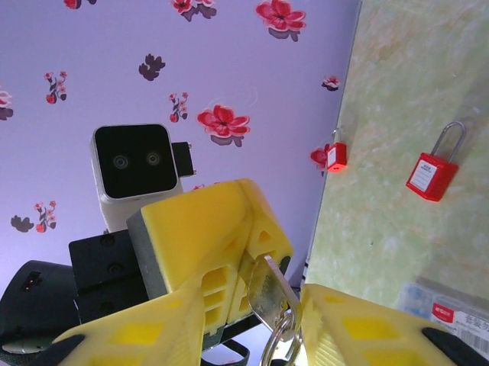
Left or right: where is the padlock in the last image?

Right.

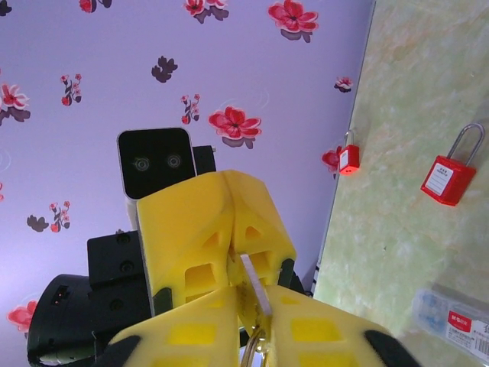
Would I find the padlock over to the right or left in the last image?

Right.

